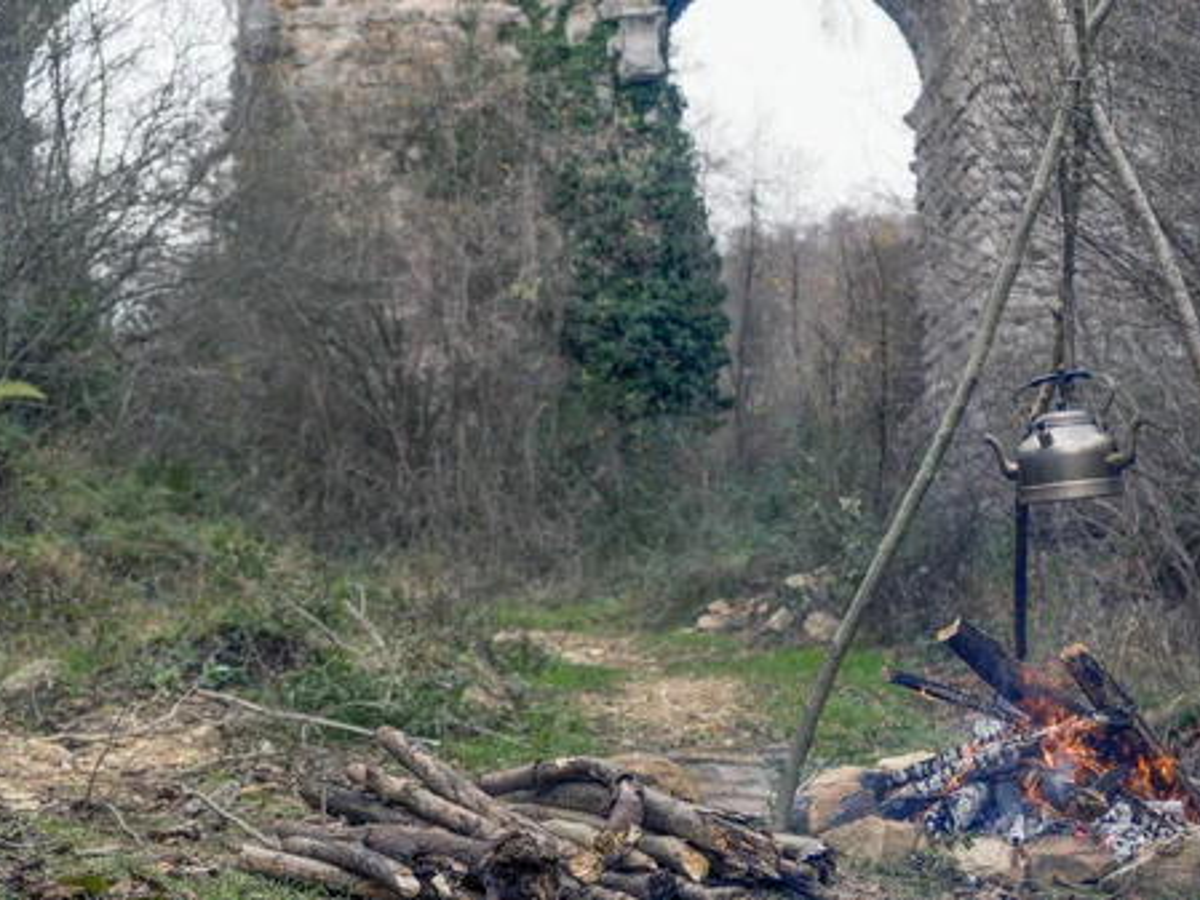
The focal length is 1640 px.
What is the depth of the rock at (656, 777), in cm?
609.0
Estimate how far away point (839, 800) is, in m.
6.168
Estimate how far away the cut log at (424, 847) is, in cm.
453.9
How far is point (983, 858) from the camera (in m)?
5.531
